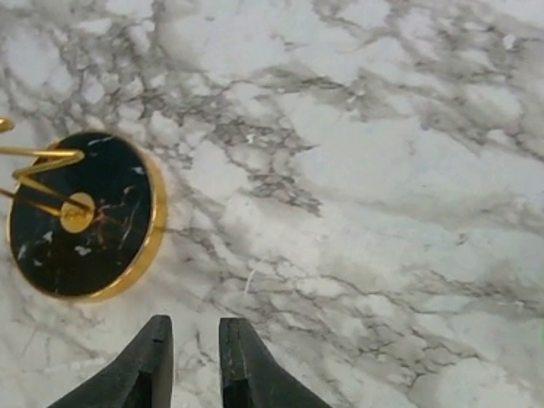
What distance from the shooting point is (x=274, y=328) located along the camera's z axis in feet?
1.415

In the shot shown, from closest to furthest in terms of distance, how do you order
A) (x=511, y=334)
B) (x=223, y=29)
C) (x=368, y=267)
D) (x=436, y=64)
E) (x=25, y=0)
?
(x=511, y=334) → (x=368, y=267) → (x=436, y=64) → (x=223, y=29) → (x=25, y=0)

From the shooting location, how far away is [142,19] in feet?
1.806

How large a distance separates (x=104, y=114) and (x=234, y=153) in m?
0.141

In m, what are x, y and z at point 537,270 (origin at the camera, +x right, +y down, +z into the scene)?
(0.176, 0.045, 0.393)

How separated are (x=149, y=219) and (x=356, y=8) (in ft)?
0.789

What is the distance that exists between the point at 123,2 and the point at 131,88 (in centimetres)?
9.5

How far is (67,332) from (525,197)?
37.7cm

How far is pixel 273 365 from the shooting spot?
10.4 cm

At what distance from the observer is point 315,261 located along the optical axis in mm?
437

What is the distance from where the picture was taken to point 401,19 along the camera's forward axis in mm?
472

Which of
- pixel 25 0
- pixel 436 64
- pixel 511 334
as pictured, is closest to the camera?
pixel 511 334

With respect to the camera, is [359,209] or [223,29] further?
[223,29]

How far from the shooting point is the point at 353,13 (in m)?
0.486

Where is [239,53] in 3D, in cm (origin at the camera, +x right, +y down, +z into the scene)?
(-2.9, -12.9, 50.8)

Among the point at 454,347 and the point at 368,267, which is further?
the point at 368,267

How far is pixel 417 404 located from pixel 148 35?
0.396m

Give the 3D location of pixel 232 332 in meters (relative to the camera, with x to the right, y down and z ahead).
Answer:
(-0.009, 0.029, 0.127)

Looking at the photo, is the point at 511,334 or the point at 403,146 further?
the point at 403,146

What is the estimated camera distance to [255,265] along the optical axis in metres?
0.450

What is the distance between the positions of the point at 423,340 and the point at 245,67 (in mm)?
266

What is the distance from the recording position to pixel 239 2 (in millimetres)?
522

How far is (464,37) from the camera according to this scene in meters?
0.454
